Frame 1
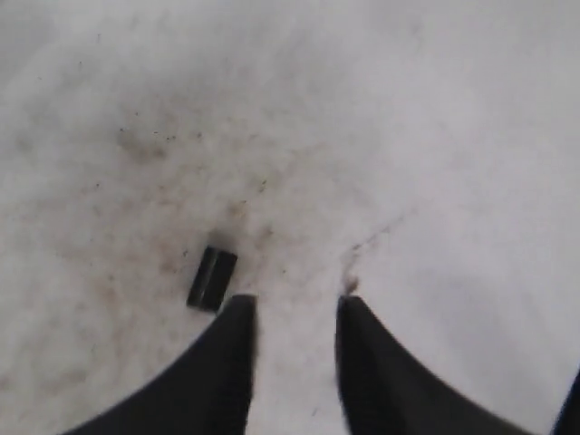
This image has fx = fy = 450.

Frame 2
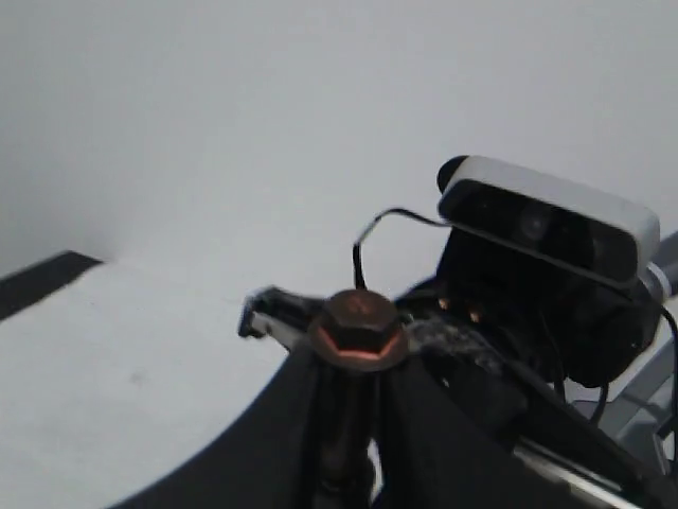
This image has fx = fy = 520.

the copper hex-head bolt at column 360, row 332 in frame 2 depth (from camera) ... 0.101 m
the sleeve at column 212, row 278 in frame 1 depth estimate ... 0.245 m
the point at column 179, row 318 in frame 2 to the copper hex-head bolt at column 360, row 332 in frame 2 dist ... 0.641 m
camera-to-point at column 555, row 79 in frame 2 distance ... 0.528 m
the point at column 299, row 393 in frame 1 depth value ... 0.265 m
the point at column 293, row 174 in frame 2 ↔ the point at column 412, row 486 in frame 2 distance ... 0.577 m
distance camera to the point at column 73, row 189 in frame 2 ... 0.719 m
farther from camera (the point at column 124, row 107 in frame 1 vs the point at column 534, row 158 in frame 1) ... the point at column 534, row 158 in frame 1
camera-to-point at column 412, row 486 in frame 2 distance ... 0.073 m
